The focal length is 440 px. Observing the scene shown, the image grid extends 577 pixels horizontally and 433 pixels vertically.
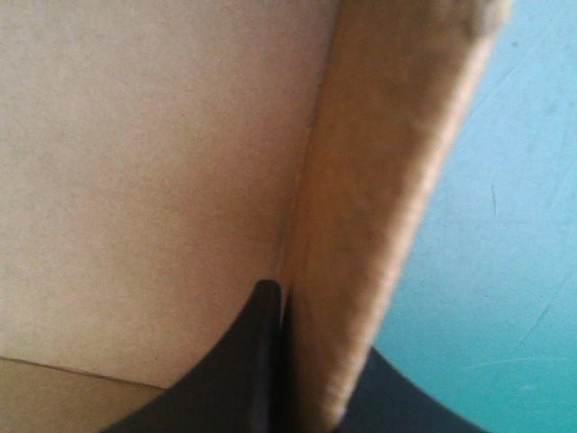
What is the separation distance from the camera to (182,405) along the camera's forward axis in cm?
6.5

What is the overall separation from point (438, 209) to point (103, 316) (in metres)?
0.129

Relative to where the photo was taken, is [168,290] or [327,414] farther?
[168,290]

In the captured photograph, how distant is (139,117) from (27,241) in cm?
5.9

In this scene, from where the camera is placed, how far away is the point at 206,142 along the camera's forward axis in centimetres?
15.0

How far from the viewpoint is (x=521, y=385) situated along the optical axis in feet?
0.609

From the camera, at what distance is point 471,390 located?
18.5cm

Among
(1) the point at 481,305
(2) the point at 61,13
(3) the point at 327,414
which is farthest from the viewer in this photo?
(1) the point at 481,305

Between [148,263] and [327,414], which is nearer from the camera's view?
[327,414]

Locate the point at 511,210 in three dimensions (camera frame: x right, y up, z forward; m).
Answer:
(0.083, -0.006, 0.167)

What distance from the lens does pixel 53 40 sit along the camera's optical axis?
0.142 metres

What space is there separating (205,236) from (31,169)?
62mm

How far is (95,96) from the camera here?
0.146 meters

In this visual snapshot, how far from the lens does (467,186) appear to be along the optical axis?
0.163m

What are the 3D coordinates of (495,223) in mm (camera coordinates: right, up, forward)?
(78, -10, 167)

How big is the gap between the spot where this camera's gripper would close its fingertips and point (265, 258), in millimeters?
41

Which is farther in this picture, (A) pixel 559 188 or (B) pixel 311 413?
(A) pixel 559 188

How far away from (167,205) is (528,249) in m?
0.135

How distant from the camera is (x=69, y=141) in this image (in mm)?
149

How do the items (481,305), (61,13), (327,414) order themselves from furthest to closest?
(481,305), (61,13), (327,414)

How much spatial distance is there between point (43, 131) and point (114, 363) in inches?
3.50

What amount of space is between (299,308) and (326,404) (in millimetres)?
31

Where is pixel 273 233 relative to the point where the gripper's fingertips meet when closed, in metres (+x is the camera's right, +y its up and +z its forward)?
(-0.006, 0.019, 0.037)

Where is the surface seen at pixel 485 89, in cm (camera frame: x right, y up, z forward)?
(6.9, 3.7, 15.6)

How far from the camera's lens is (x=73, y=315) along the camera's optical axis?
0.164 meters

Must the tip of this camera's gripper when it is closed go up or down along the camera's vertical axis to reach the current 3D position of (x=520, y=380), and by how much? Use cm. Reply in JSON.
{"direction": "down", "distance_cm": 4.4}

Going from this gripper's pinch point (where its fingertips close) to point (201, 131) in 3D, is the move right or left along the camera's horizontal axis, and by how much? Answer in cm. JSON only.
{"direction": "left", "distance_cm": 3.0}
